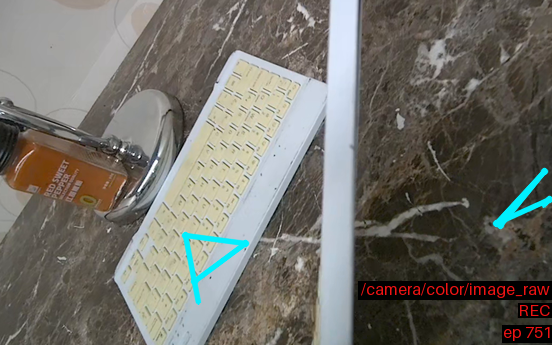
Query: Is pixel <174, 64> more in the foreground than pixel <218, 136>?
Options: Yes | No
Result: No
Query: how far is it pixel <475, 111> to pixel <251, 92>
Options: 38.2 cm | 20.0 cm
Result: 20.0 cm
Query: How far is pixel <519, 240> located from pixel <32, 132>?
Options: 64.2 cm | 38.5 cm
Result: 38.5 cm
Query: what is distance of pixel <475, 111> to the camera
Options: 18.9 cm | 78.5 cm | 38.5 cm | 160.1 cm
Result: 18.9 cm
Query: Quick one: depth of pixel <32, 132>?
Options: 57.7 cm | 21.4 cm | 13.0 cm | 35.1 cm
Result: 35.1 cm
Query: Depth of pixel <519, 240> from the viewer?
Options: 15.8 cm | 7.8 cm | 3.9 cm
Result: 15.8 cm
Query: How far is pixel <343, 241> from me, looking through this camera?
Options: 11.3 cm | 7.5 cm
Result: 7.5 cm
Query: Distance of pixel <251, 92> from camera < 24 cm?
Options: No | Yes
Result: No
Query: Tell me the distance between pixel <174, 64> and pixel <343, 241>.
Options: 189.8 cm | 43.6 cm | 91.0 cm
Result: 43.6 cm
